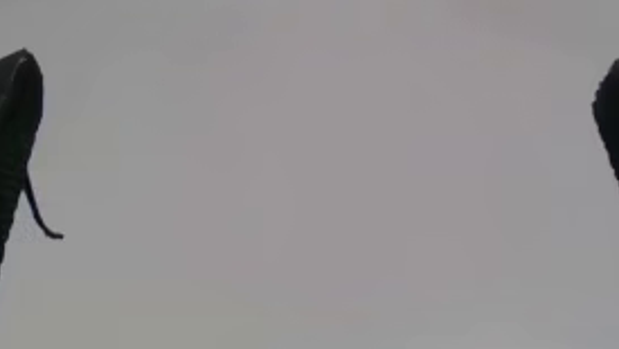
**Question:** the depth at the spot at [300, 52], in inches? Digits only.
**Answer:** 14.8

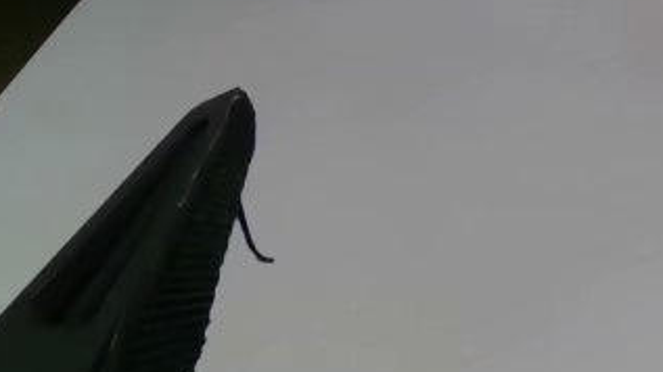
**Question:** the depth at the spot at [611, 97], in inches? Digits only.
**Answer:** 13.7

